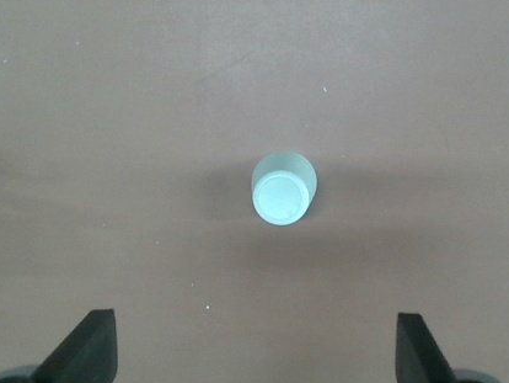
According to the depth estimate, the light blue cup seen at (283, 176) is 0.47 m from the camera.
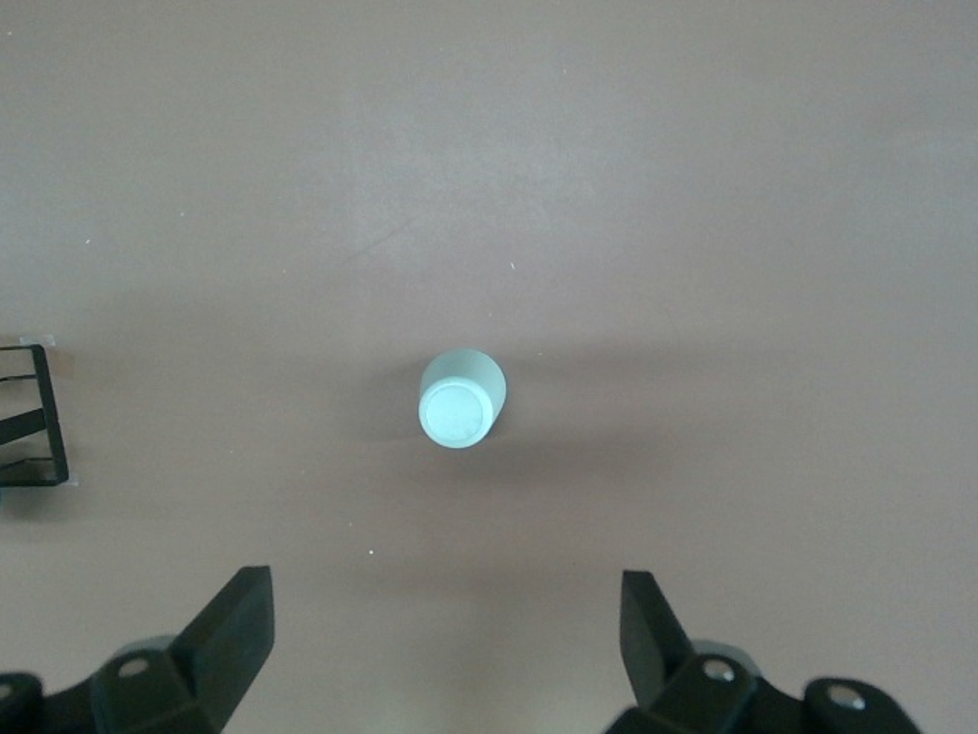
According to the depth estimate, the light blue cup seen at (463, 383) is 0.44 m from the camera.
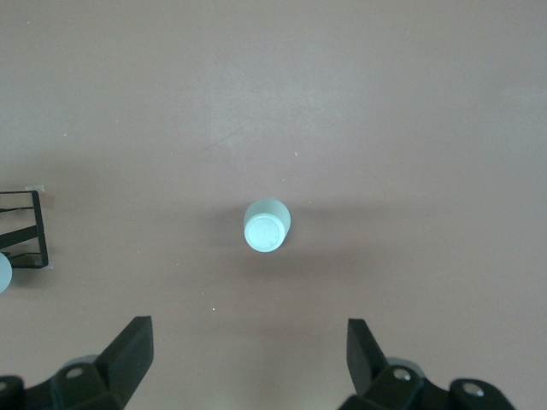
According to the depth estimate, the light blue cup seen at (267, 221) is 0.45 m from the camera.
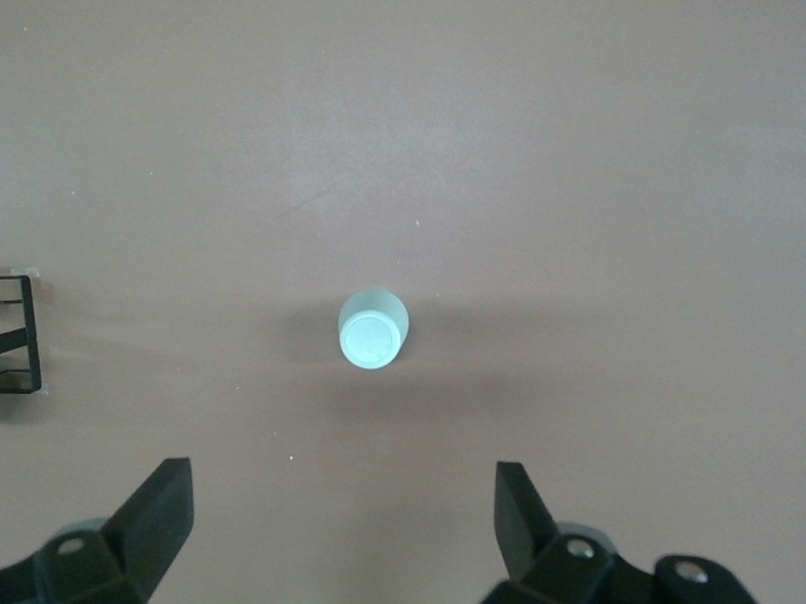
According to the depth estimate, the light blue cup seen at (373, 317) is 0.47 m from the camera.
